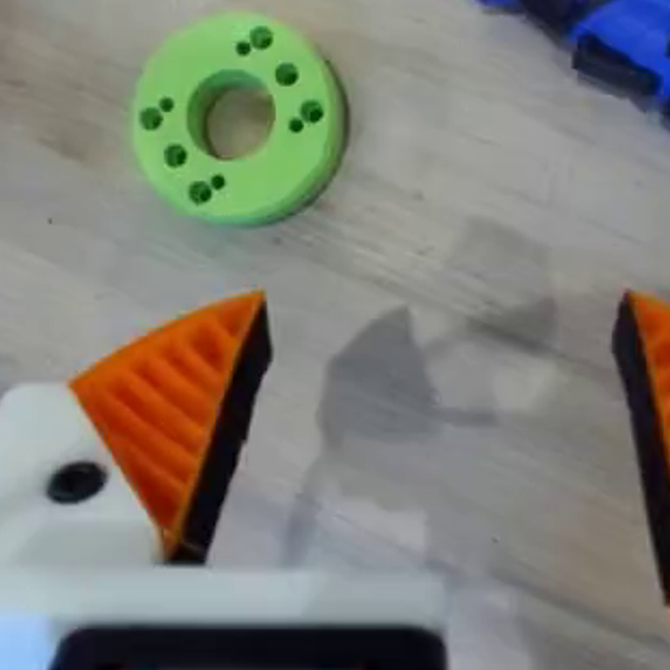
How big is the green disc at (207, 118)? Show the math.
Real size: about 9.0 cm
Edge pixels: (132, 118), (343, 118)
Size in pixels = 343 - 132 = 211 px
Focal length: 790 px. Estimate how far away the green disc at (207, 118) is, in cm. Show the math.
Distance = focal length * real size / size in pixels = 790 * 9.0 / 211 = 33.7 cm
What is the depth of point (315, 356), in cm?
33.9
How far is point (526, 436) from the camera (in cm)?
32.7
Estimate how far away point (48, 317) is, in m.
0.353
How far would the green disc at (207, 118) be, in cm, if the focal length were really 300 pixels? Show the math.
Distance = focal length * real size / size in pixels = 300 * 9.0 / 211 = 12.8 cm
